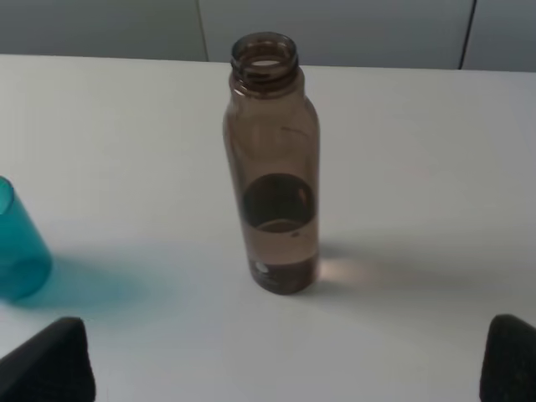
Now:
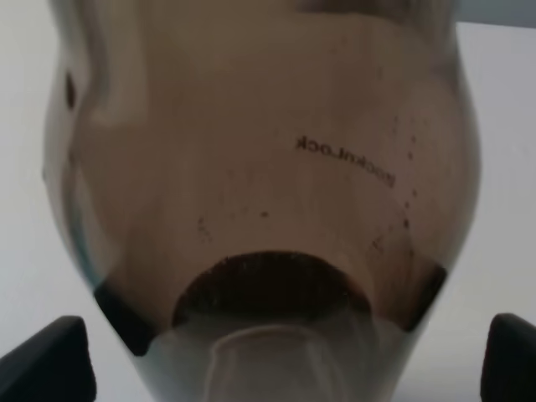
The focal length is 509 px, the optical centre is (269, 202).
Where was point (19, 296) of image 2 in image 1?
[149, 215]
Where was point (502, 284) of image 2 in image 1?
[393, 192]
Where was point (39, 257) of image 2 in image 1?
[155, 197]
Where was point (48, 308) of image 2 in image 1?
[165, 219]
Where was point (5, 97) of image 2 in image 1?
[113, 118]
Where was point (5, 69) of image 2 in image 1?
[108, 102]
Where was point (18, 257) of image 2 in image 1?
[144, 198]
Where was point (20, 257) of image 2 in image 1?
[145, 198]
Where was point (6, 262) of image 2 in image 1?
[138, 200]
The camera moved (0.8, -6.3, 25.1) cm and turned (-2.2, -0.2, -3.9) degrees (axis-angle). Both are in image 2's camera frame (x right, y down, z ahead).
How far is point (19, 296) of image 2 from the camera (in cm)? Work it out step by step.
Match in image 1: (149, 215)
Lens distortion: small
With the camera's turn undone = (149, 215) rotated by (2.2, 0.2, 3.9) degrees = (151, 187)
Parallax in x = 151 - 19 = 132 px
Pixels from centre = 151 - 269 = -118 px
Depth = (focal length × move right - pixels from centre × move ahead) / parallax = (509 × 0.8 - (-118) × 25.1) / 132 = (407.2 - (-2961.8)) / 132 = 3369 / 132 = 25.5 cm
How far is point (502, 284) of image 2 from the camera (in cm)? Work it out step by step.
Match in image 1: (393, 192)
Lens distortion: small
With the camera's turn undone = (393, 192) rotated by (2.2, 0.2, 3.9) degrees = (396, 181)
Parallax in x = 396 - 502 = -106 px
Pixels from centre = 396 - 269 = 127 px
Depth = (focal length × move right - pixels from centre × move ahead) / parallax = (509 × 0.8 - 127 × 25.1) / (-106) = (407.2 - 3187.7) / (-106) = -2780.5 / (-106) = 26.2 cm
